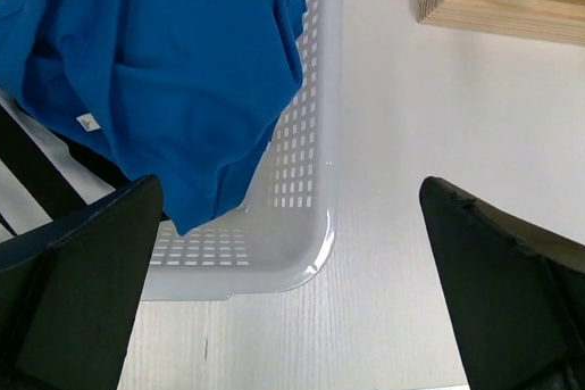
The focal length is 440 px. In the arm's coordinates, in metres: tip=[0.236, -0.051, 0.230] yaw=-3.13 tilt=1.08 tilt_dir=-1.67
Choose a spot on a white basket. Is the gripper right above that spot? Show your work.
White basket: pixel (269, 247)
Going straight down, the gripper lands at: (243, 206)
Error right in the picture ≈ 0.014 m
Error up in the picture ≈ -0.028 m
Picture right, in the arm's axes = (cos(yaw), sin(yaw)) = (cos(-3.13), sin(-3.13)) = (-1.000, -0.012)
Picture up, in the arm's axes = (-sin(yaw), cos(yaw)) = (0.012, -1.000)
Move = error right × picture right + error up × picture up = 0.014 × (-1.000, -0.012) + (-0.028) × (0.012, -1.000) = (-0.014, 0.028) m
Goal = tip + move = (0.236, -0.051) + (-0.014, 0.028) = (0.222, -0.023) m
Distance to move = √((-0.014)² + 0.028²) = 0.031 m
Lined up (within 0.02 m)? 0.031 ≥ 0.02, so no
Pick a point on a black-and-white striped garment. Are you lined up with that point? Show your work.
Black-and-white striped garment: pixel (9, 179)
Going straight down, the gripper lands at: (243, 206)
Error right in the picture ≈ -0.142 m
Error up in the picture ≈ 0.010 m
Picture right, in the arm's axes = (cos(yaw), sin(yaw)) = (cos(-3.13), sin(-3.13)) = (-1.000, -0.012)
Picture up, in the arm's axes = (-sin(yaw), cos(yaw)) = (0.012, -1.000)
Move = error right × picture right + error up × picture up = -0.142 × (-1.000, -0.012) + 0.010 × (0.012, -1.000) = (0.142, -0.008) m
Goal = tip + move = (0.236, -0.051) + (0.142, -0.008) = (0.378, -0.059) m
Distance to move = √(0.142² + (-0.008)²) = 0.142 m
Lined up (within 0.02 m)? 0.142 ≥ 0.02, so no
